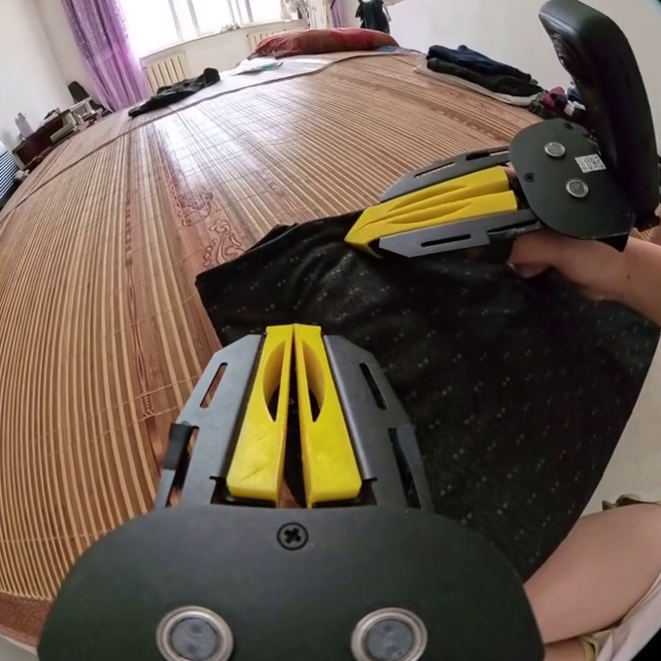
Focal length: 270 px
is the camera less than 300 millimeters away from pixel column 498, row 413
Yes.
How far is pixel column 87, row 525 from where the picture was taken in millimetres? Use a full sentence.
The depth of pixel column 87, row 525 is 139 millimeters.
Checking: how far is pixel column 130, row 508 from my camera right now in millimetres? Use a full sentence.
Measured from the camera, pixel column 130, row 508 is 153 millimeters away.
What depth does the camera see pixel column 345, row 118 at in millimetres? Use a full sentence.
Pixel column 345, row 118 sits 496 millimeters from the camera.
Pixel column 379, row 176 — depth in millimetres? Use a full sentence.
The camera's distance to pixel column 379, row 176 comes out to 359 millimeters.
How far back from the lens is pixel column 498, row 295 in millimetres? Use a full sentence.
Measured from the camera, pixel column 498, row 295 is 229 millimeters away.
